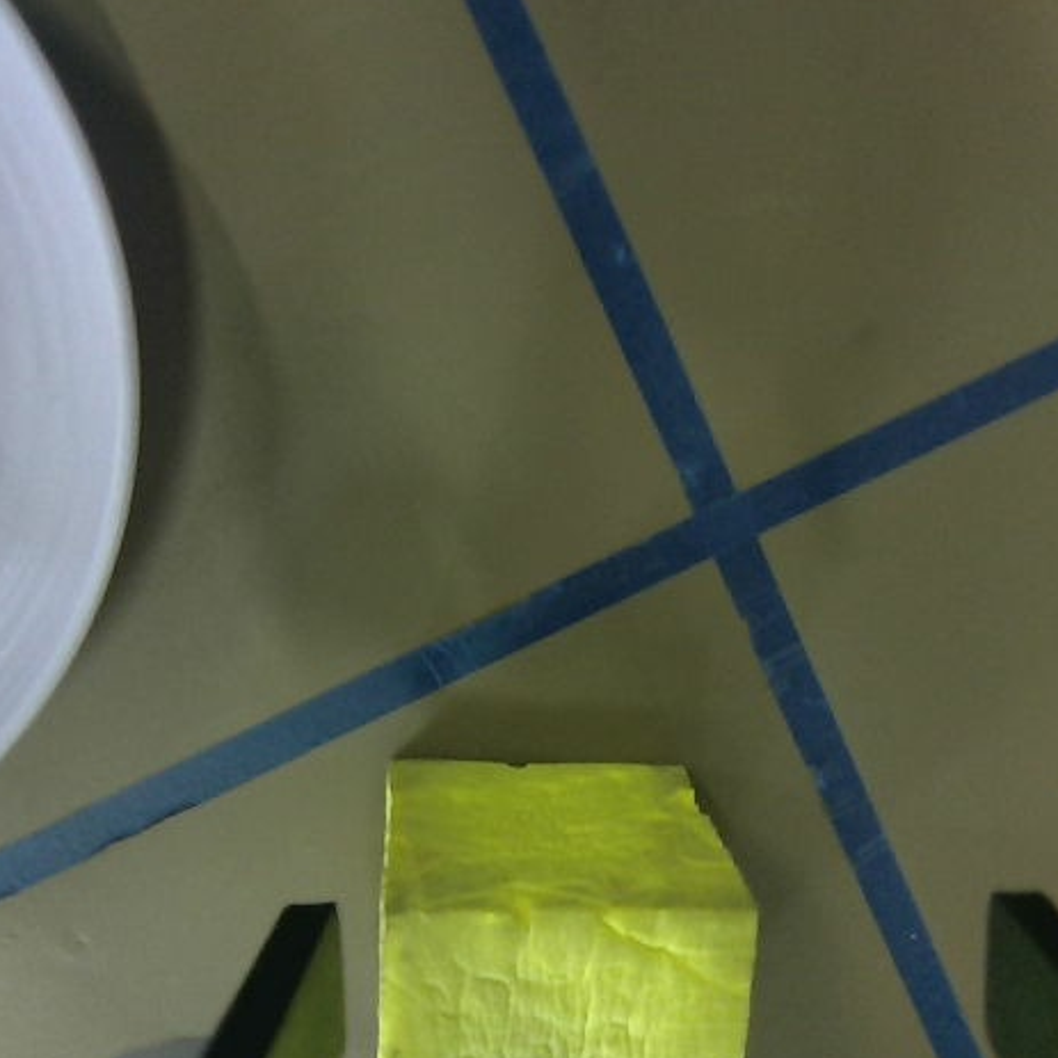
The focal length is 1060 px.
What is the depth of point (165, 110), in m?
0.190
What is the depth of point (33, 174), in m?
0.179
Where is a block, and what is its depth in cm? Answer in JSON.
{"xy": [570, 908], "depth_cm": 16.5}
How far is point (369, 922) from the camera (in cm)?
22.4
